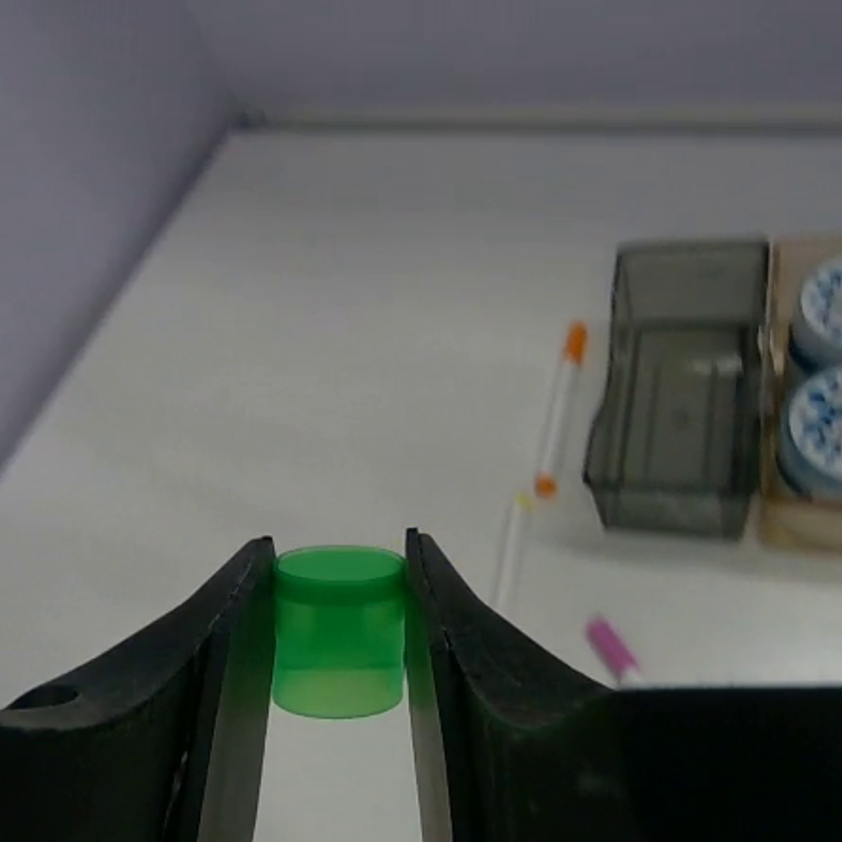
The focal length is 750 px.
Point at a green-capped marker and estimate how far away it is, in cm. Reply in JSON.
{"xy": [339, 595], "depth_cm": 14.2}
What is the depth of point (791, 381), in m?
0.379
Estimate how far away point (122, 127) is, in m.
0.683
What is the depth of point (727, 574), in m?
0.388
